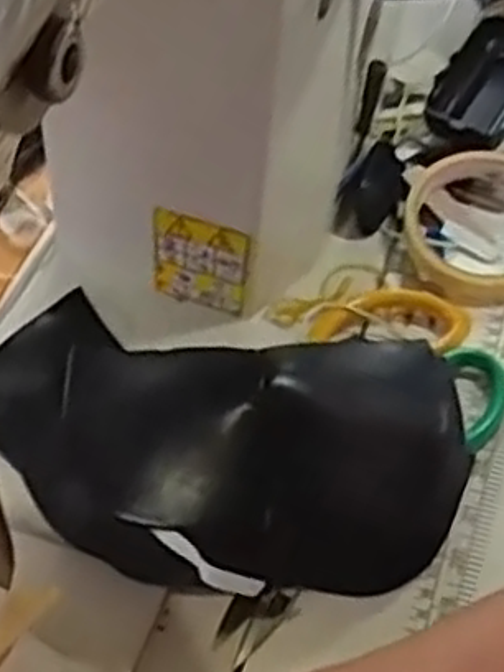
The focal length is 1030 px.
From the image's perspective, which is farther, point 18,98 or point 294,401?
point 294,401

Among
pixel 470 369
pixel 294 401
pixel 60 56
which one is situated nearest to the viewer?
pixel 60 56

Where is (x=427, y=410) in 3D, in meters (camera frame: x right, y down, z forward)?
(0.077, 0.033, 0.451)

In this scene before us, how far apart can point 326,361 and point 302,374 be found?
2.0 centimetres

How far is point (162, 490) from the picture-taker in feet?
1.305

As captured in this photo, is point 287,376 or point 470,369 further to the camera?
point 470,369

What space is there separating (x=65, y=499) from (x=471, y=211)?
300 millimetres

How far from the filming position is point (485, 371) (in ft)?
1.672

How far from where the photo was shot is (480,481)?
0.473m

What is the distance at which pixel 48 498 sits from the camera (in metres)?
0.418

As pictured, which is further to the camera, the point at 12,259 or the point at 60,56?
the point at 12,259

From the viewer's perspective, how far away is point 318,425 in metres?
0.415

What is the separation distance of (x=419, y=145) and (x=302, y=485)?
0.923ft

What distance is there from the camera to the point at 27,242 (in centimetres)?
56.7

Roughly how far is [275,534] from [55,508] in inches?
3.57

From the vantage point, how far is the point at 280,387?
41.2 cm

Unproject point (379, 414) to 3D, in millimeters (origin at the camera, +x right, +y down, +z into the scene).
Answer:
(54, 33, 436)

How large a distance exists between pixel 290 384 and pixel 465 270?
188mm

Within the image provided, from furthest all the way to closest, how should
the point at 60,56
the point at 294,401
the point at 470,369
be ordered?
1. the point at 470,369
2. the point at 294,401
3. the point at 60,56

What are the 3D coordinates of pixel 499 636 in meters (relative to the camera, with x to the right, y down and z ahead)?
(0.085, 0.103, 0.344)

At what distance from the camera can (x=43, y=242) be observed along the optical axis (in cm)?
54.1

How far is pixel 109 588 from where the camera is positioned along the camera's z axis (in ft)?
1.430

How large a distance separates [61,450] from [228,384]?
0.240 ft
